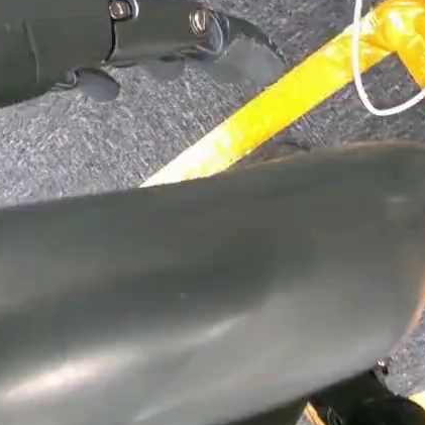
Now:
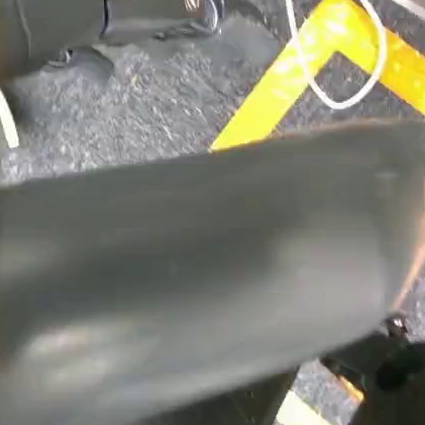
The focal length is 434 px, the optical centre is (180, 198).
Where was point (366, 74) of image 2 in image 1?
[417, 86]
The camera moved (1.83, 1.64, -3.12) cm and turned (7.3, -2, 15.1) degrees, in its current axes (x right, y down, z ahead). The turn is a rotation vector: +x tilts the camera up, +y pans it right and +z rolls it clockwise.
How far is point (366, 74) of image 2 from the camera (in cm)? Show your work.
Match in image 1: (417, 86)
Lens distortion: small
With the camera's turn undone = (417, 86) rotated by (-7.3, 2, -15.1) degrees = (399, 83)
Shift in x = 399 - 366 = 33 px
Pixels from centre = 399 - 180 = 219 px
Depth = (focal length * move right - pixels from centre * move ahead) / shift = (434 * 1.83 - 219 * (-3.12)) / 33 = (794.22 - (-683.28)) / 33 = 1477.5 / 33 = 44.8 cm
